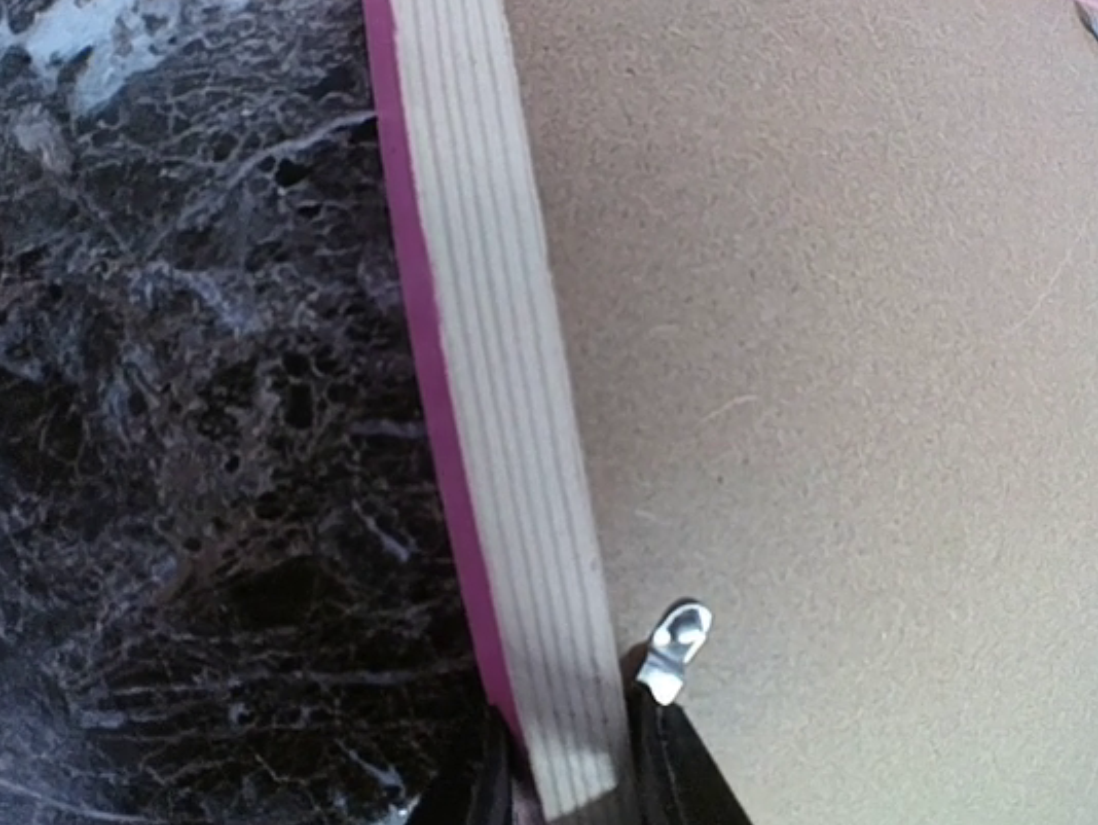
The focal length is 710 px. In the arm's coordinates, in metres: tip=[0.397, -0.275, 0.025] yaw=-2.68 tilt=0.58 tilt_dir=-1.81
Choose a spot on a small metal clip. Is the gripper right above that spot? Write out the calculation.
Small metal clip: pixel (679, 636)
Going straight down, the gripper lands at: (574, 736)
Offset right in the picture ≈ 0.018 m
Offset up in the picture ≈ 0.012 m
Picture right, in the arm's axes = (cos(yaw), sin(yaw)) = (cos(-2.68), sin(-2.68)) = (-0.895, -0.445)
Picture up, in the arm's axes = (-sin(yaw), cos(yaw)) = (0.445, -0.895)
Move = offset right * picture right + offset up * picture up = 0.018 * (-0.895, -0.445) + 0.012 * (0.445, -0.895) = (-0.011, -0.019) m
Goal = tip + move = (0.397, -0.275) + (-0.011, -0.019) = (0.386, -0.294) m
Distance to move = sqrt((-0.011)^2 + (-0.019)^2) = 0.022 m
Lined up (within 0.02 m)? 0.022 >= 0.02, so no
